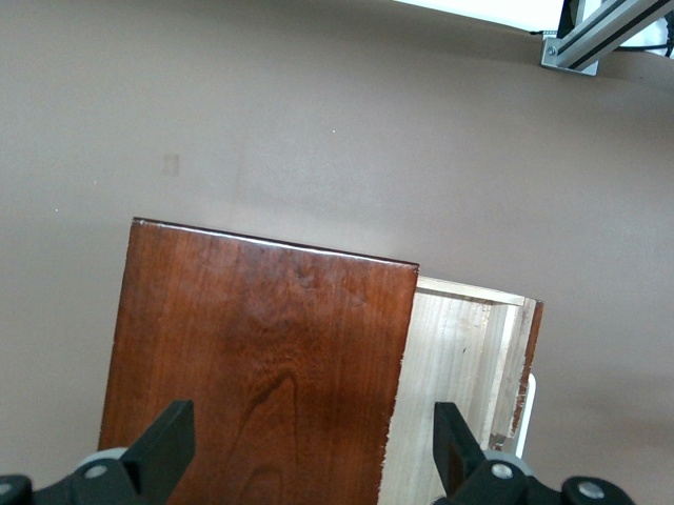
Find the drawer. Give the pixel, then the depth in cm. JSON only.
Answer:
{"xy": [463, 396], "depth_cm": 46.6}

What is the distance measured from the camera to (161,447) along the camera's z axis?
0.124 m

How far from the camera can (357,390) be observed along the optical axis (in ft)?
1.206

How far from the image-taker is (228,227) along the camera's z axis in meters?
0.565

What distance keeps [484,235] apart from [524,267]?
0.075 meters

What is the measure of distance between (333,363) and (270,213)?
0.270 m

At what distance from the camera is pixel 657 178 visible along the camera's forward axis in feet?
1.908

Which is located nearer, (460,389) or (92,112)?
(460,389)

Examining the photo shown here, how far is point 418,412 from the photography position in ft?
1.524

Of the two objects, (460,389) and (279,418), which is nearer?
(279,418)

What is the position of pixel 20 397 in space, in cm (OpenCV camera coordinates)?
(-44.5, 19.5, 56.3)

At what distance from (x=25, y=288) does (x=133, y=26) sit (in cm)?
38.9

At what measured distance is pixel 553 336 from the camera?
1.924 ft

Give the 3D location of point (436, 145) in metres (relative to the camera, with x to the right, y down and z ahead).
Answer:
(0.135, -0.156, 0.570)

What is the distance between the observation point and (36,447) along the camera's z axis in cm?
56.7

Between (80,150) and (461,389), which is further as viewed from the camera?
(80,150)

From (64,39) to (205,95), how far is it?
202 millimetres

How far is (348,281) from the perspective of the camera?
0.363 m
